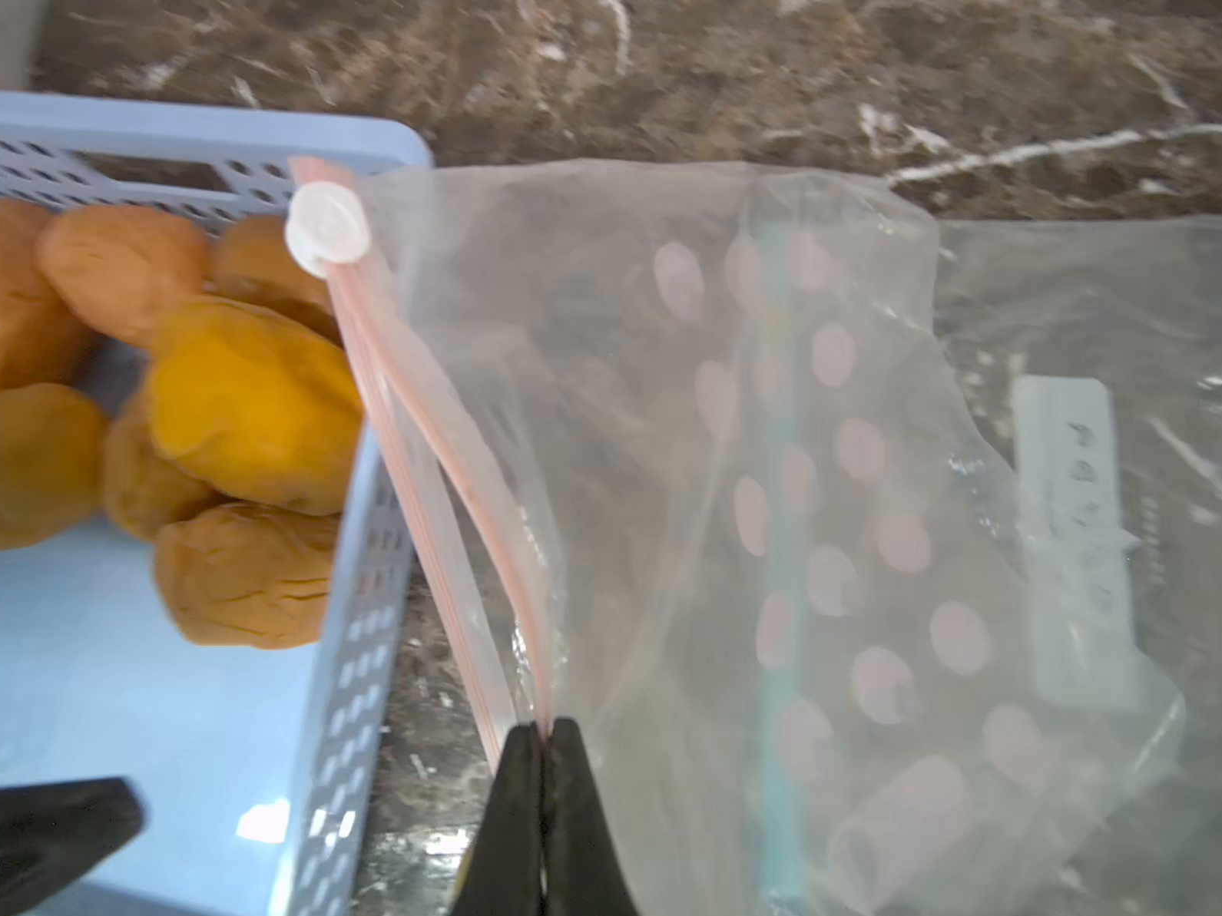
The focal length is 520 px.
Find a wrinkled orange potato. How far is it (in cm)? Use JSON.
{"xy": [123, 257], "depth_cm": 20.5}
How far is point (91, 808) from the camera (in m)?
0.100
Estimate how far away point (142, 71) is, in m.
0.298
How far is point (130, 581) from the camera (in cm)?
24.5
